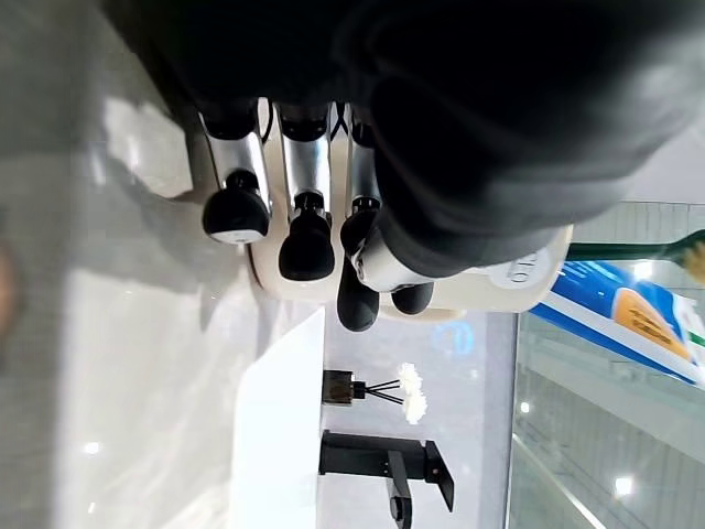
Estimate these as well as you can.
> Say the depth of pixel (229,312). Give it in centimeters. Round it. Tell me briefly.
About 17 centimetres.
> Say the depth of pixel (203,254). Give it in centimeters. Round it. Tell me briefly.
About 14 centimetres.
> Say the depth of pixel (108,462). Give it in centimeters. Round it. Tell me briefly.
About 8 centimetres.
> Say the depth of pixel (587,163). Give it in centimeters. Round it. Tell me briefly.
About 4 centimetres.
